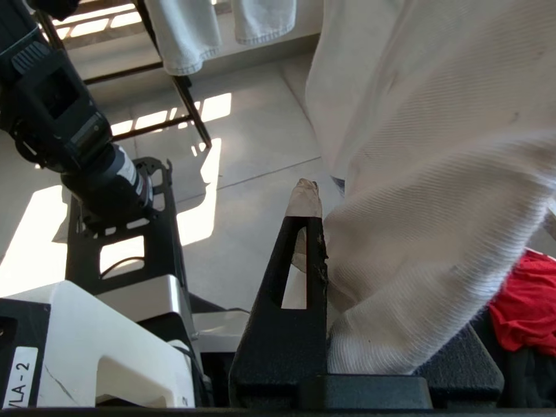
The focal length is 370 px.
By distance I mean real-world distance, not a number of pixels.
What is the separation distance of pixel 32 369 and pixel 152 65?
51.45 inches

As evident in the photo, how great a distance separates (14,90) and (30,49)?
0.043 m

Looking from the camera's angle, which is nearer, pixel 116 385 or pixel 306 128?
pixel 116 385

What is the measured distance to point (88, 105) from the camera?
1.508ft

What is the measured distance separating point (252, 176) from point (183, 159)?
0.822ft

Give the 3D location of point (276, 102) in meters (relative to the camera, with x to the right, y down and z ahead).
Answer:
(-0.003, -0.400, 1.422)

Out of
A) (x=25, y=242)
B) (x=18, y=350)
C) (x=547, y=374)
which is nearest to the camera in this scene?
(x=18, y=350)

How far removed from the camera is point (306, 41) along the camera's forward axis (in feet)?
5.328

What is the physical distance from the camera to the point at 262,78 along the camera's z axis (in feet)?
5.043

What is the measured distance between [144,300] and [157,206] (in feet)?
0.520

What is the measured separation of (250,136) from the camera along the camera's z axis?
1.305 m

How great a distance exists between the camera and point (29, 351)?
8.48 inches

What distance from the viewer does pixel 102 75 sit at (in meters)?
1.314

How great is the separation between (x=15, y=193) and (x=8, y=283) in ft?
1.169

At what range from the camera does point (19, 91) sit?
38.9 cm

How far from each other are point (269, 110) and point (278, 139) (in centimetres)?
17.0

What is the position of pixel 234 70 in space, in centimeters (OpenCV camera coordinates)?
(-18.0, -57.8, 158.5)

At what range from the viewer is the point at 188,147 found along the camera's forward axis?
129.2 centimetres

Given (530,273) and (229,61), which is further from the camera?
(229,61)

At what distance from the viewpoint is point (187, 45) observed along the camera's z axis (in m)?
0.771

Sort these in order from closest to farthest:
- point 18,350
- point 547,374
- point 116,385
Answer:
point 18,350 → point 116,385 → point 547,374

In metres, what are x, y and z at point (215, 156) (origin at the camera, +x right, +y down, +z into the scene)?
(-0.202, -0.171, 1.253)
